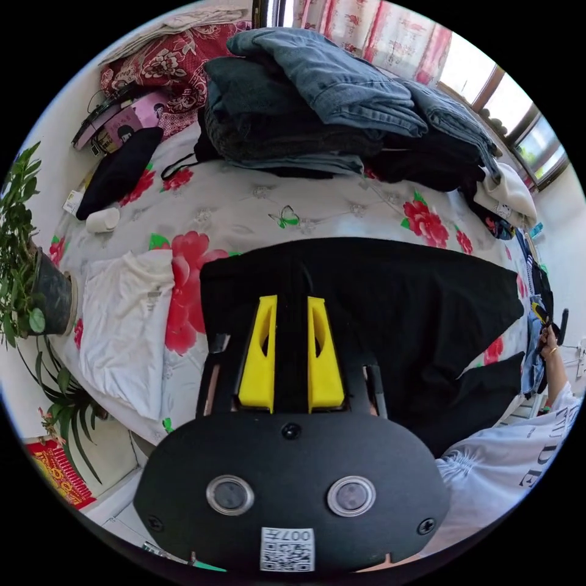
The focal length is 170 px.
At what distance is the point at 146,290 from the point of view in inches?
8.59

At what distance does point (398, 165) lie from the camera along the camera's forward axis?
0.300 metres

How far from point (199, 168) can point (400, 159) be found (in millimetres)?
485

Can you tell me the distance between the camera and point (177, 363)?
218 millimetres

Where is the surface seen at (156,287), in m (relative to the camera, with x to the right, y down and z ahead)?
(-0.223, -0.015, 0.219)

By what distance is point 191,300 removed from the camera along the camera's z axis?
0.783 feet

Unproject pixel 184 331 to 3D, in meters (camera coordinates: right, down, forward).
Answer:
(-0.173, 0.052, 0.229)

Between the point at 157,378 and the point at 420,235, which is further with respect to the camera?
the point at 420,235

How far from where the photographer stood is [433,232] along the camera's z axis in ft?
1.037

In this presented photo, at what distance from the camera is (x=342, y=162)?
0.941ft

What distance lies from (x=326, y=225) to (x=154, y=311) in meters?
0.320

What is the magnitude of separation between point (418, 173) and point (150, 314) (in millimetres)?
660

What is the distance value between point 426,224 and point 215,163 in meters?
0.522

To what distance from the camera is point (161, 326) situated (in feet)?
0.701

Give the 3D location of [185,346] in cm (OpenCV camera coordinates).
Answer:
(-17.0, 7.5, 22.5)

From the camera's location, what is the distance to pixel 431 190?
1.165 feet

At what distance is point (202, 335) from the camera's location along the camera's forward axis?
23.0 cm

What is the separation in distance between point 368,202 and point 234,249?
286mm

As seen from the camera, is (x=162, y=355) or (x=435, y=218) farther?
(x=435, y=218)

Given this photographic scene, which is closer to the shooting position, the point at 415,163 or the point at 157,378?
the point at 157,378

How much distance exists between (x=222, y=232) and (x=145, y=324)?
19.9 centimetres
